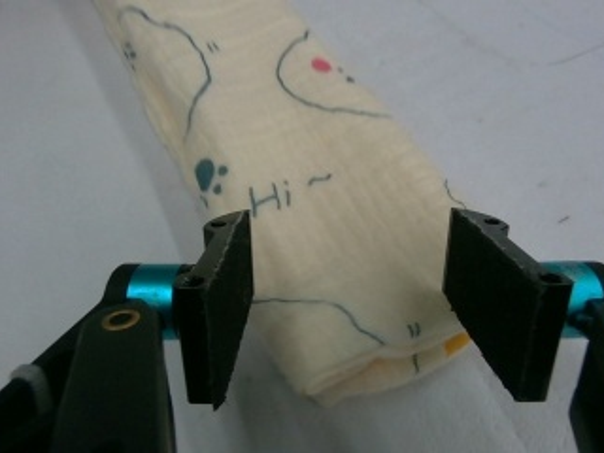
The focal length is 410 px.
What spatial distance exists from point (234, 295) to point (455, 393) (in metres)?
0.066

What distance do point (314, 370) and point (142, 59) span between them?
0.142 metres

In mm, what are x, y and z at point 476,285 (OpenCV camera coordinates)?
(35, 12, 82)

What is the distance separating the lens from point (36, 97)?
179 millimetres

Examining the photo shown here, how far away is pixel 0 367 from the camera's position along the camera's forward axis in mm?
118

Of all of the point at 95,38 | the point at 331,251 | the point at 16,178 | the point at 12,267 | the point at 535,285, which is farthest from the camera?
the point at 95,38

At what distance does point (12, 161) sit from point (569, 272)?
187 mm

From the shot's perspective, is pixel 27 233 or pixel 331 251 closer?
pixel 331 251

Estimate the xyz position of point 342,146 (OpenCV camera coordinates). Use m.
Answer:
(0.013, -0.025, 0.126)

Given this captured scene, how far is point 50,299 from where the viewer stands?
128 millimetres

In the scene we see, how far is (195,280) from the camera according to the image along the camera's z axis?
71mm

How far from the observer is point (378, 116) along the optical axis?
134 millimetres

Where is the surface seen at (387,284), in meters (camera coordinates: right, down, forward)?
(0.020, 0.014, 0.097)

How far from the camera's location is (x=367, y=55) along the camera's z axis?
0.179 m

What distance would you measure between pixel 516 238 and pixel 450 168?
33 mm

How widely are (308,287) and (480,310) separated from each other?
0.124 feet

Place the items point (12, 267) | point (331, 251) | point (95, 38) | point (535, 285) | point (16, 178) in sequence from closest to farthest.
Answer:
point (535, 285)
point (331, 251)
point (12, 267)
point (16, 178)
point (95, 38)

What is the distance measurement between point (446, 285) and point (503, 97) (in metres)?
0.104

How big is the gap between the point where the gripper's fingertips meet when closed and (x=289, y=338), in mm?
29

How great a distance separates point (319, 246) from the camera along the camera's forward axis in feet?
0.337

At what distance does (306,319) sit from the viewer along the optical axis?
3.66 inches

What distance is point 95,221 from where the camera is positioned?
0.142m

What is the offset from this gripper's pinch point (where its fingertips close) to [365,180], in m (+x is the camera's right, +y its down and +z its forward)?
(0.008, -0.022, 0.004)

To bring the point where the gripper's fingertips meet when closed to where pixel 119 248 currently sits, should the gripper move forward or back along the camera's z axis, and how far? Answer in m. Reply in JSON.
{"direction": "forward", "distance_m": 0.024}

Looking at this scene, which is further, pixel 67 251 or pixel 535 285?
pixel 67 251

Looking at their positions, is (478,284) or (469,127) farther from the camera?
(469,127)

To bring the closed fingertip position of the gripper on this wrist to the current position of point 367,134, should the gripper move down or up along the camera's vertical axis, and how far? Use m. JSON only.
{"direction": "up", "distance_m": 0.037}
